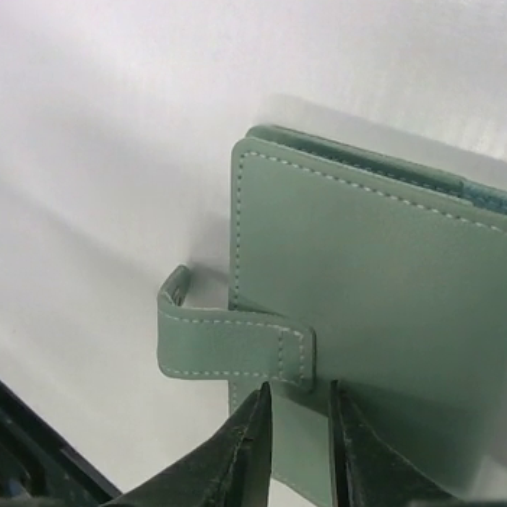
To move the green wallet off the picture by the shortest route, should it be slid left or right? Right
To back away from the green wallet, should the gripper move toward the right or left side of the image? Left
